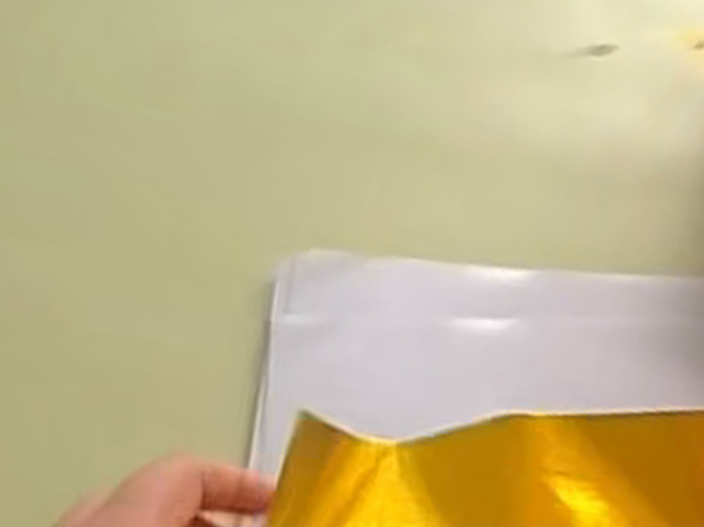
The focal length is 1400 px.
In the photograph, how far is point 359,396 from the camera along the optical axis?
1.744 feet

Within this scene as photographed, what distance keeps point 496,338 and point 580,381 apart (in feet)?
0.12

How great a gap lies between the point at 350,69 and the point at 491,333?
0.16 meters

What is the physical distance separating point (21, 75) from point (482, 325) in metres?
0.24

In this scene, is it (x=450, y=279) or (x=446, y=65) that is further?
(x=446, y=65)

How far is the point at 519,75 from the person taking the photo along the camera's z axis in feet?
2.05

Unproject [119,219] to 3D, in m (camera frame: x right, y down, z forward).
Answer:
(-0.097, -0.018, 0.619)

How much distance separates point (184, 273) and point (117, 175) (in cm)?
5.4

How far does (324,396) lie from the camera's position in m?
0.53

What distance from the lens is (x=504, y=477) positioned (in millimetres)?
487

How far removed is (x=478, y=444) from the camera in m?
0.50

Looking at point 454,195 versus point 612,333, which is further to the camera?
point 454,195

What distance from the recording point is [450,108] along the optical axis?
624 mm

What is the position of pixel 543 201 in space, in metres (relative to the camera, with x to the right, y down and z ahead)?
(0.081, -0.027, 0.598)

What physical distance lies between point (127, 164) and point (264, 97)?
0.07m

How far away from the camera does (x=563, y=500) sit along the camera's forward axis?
1.569ft

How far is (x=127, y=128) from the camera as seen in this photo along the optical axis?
63.0 cm

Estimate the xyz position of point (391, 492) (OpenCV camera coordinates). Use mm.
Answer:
(13, 80, 488)

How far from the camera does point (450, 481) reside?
1.601ft

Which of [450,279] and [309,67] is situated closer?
[450,279]

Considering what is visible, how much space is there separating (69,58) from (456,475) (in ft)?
0.90
